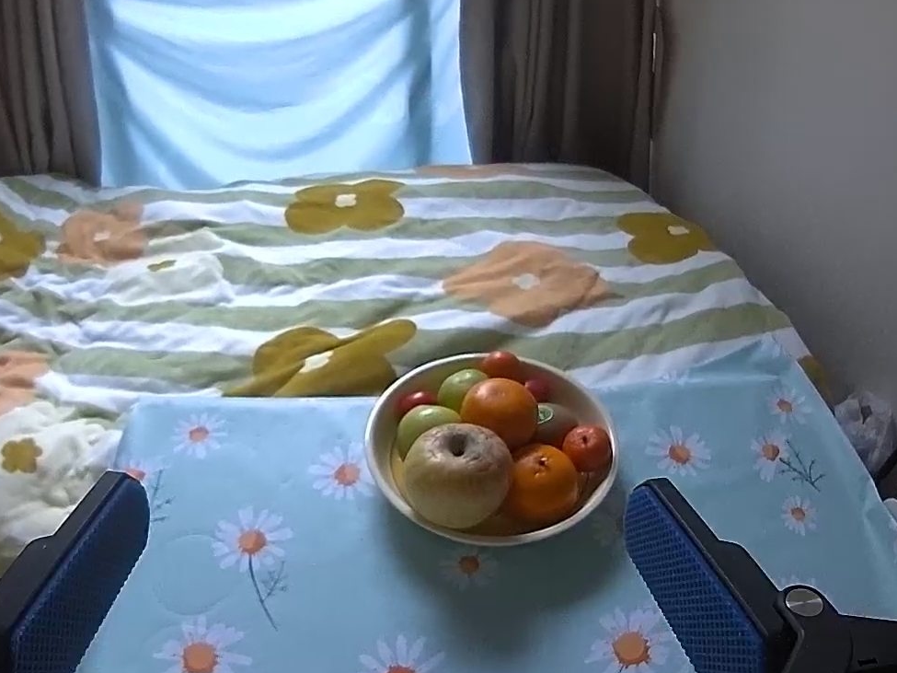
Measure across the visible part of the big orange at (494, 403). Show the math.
Actual span: about 5.8 cm
Edges: (469, 389), (536, 429)
Apparent span = sqrt((536 - 469)^2 + (429 - 389)^2) = 78 px
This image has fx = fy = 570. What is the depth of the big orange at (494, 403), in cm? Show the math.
Distance = focal length * actual span / apparent span = 570 * 5.8 / 78 = 42.4 cm
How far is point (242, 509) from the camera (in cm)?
41.7
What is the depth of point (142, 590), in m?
0.350
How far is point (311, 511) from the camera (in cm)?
41.6
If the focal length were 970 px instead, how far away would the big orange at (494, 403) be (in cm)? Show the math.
Distance = focal length * actual span / apparent span = 970 * 5.8 / 78 = 72.1 cm
